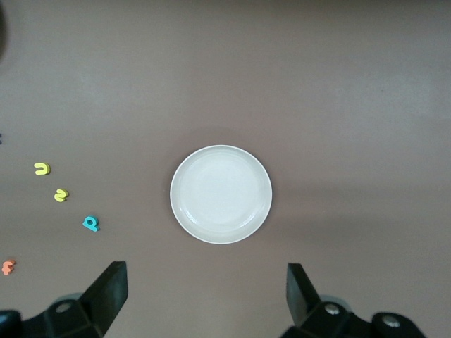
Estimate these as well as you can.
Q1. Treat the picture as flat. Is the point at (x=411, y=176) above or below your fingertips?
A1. Above.

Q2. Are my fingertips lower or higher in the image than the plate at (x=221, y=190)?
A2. Lower.

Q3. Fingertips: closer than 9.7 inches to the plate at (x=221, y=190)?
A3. No.

